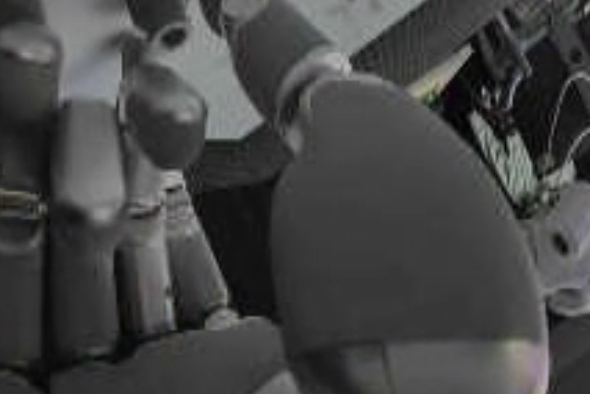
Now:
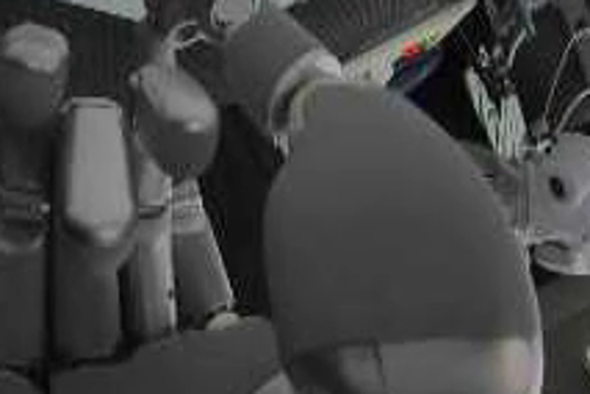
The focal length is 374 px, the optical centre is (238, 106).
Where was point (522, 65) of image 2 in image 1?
[522, 106]
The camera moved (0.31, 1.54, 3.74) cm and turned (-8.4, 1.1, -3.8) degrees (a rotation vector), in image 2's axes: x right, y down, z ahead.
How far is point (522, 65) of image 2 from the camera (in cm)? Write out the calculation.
Same point in image 1: (522, 106)
Lens distortion: too large to triangulate
Depth ≈ 110.5 cm
